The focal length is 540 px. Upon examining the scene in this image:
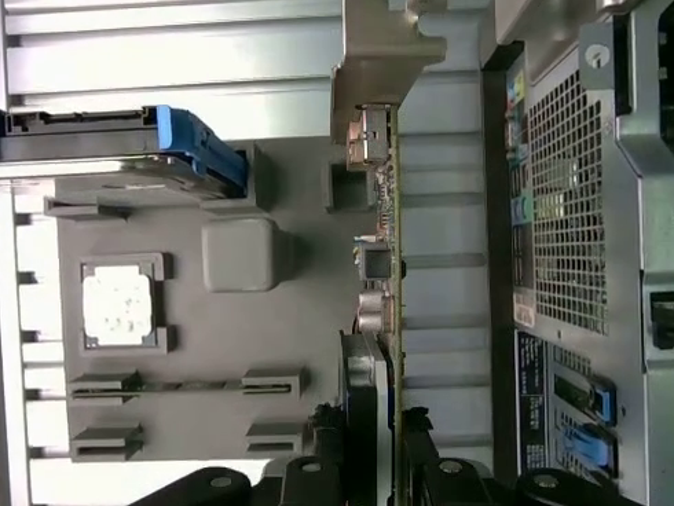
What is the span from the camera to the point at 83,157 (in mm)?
206

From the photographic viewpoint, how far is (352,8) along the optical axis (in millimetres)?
128

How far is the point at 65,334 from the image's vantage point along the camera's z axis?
14.04 inches

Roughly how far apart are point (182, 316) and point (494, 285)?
0.661 ft

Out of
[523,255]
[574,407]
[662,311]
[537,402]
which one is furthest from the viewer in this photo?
[537,402]

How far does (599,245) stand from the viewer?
215 mm

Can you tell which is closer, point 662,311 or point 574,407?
point 662,311

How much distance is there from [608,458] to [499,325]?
0.438ft

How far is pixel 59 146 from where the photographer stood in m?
0.206

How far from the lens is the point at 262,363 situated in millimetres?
354

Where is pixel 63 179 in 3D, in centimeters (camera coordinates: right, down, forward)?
(-11.0, -3.0, 21.9)

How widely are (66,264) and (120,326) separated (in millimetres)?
59

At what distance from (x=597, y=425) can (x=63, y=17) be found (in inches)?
15.78

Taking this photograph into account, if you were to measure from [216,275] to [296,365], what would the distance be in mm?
156

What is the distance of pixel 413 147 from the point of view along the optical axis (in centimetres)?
35.4

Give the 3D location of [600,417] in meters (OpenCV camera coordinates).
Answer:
(0.104, 0.065, 0.211)

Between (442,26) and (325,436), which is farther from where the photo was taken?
(442,26)

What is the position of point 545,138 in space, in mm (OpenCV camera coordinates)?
(106, -58, 276)

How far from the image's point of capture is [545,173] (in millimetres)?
275

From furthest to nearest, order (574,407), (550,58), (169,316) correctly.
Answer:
(169,316) > (574,407) > (550,58)

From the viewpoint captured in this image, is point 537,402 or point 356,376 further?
point 537,402

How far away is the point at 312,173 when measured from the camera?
0.352 meters

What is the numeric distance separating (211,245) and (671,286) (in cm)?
16.7
